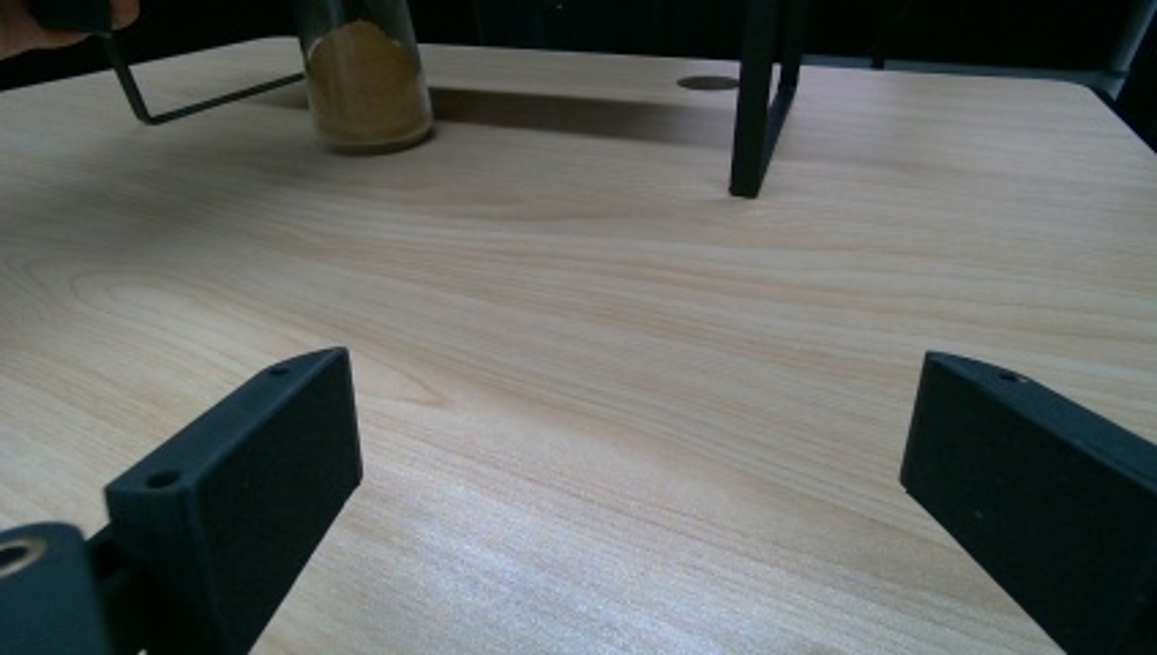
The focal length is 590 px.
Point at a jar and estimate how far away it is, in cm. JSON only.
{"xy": [372, 113], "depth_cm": 39.1}
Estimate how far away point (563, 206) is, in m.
0.33
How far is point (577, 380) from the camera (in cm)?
21.1
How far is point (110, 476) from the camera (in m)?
0.18
